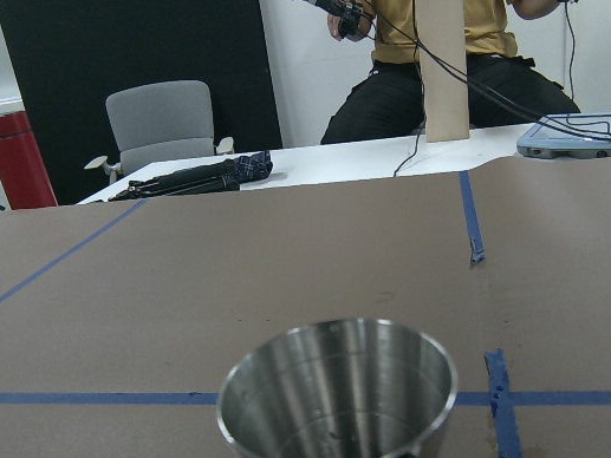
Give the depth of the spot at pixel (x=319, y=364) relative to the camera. 5.5 inches
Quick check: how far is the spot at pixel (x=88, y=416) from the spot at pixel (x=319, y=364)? 8.8 inches
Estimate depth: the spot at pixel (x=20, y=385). 13.9 inches
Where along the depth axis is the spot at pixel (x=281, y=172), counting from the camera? 46.0 inches
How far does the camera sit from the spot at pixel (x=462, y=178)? 23.8 inches
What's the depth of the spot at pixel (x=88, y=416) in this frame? 12.2 inches
